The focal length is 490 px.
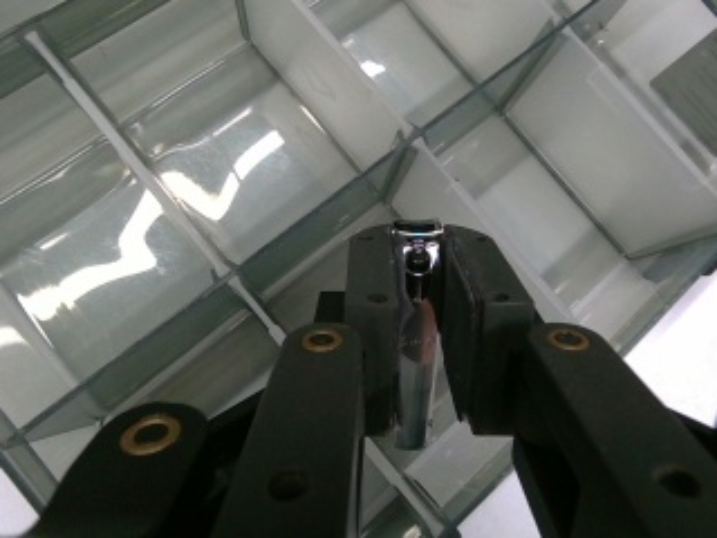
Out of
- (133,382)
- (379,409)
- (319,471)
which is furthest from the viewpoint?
(133,382)

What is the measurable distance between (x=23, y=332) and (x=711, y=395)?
198 mm

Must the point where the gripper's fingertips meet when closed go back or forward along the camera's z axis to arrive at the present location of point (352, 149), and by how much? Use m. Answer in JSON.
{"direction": "forward", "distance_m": 0.028}

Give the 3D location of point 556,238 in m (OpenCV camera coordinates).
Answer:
(0.062, -0.009, 0.147)

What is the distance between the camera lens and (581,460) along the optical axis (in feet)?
0.168

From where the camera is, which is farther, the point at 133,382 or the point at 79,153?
the point at 79,153

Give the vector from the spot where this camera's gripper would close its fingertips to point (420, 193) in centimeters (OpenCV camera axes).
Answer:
(-0.2, -2.0, 0.7)

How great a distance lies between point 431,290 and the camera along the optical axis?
9.4 centimetres

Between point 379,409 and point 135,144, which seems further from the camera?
point 135,144

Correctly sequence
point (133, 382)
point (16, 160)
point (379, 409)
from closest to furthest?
point (379, 409) < point (133, 382) < point (16, 160)

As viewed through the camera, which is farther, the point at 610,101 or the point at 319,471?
the point at 610,101

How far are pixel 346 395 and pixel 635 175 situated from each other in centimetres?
10.7

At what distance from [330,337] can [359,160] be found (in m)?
0.082

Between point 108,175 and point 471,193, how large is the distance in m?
0.104

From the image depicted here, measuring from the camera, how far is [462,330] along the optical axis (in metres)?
0.081

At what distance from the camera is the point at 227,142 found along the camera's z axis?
0.143 metres

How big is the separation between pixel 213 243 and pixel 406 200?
5.5cm

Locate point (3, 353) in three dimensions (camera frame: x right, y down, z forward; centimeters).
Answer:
(-9.0, 2.1, 12.9)

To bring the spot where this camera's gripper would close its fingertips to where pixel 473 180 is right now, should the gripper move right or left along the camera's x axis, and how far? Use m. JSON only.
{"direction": "right", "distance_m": 0.019}

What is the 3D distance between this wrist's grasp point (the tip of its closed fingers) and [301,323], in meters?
0.043

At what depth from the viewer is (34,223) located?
0.441 ft

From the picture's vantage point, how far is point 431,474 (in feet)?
0.433

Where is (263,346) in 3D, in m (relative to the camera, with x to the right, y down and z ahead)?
(-0.025, 0.021, 0.133)

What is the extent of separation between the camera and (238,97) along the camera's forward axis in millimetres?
145

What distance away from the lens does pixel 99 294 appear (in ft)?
0.436

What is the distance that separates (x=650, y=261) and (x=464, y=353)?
0.311 feet

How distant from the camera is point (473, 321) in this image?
0.074m
